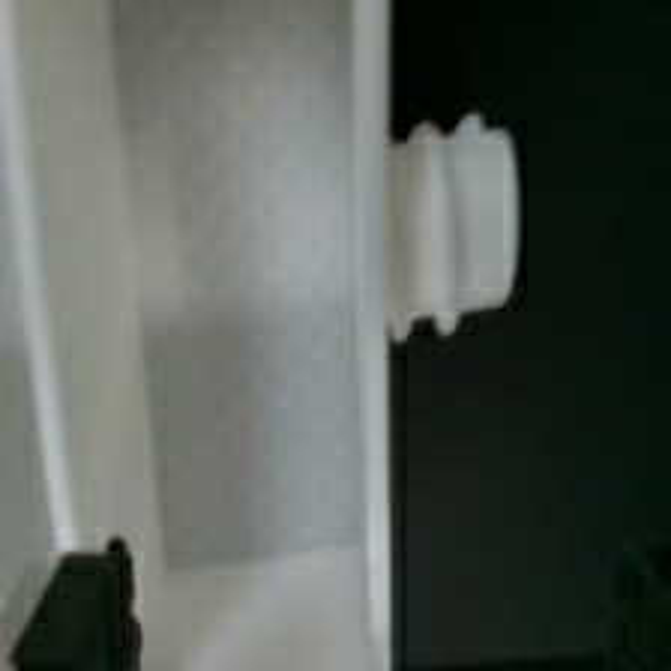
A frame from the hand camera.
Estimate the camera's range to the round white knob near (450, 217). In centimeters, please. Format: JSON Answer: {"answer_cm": 9.3}
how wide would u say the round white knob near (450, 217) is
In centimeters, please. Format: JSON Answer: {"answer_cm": 2.7}
